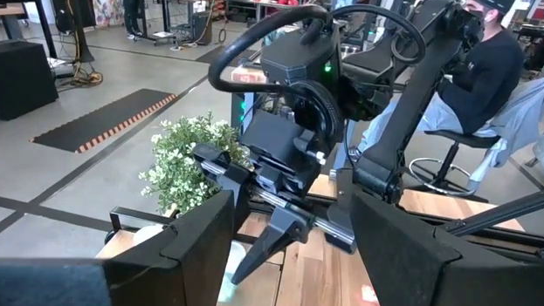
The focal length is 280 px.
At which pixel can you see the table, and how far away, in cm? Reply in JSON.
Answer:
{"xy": [319, 274], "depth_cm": 47.6}

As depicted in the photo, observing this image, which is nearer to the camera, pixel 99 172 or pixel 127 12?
pixel 99 172

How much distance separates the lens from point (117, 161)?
210.1cm

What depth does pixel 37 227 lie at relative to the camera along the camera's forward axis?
1508mm

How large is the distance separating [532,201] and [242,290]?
0.51 meters

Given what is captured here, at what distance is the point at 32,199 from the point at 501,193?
10.685 ft

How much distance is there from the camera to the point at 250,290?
0.929 ft

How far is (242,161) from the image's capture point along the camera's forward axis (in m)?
0.45

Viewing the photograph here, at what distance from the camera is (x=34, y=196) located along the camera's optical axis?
171.2cm

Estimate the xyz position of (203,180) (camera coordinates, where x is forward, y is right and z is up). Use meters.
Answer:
(0.425, -0.103, -0.041)

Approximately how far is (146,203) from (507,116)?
1919 millimetres

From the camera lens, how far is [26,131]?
7.697 feet

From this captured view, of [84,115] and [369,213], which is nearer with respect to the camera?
[369,213]

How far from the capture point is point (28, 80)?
8.411ft

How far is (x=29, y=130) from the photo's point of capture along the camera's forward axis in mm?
2362

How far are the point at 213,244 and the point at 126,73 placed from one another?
4.28 m

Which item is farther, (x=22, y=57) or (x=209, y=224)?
(x=22, y=57)

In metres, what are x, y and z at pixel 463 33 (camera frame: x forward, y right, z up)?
(0.398, 0.271, 0.170)
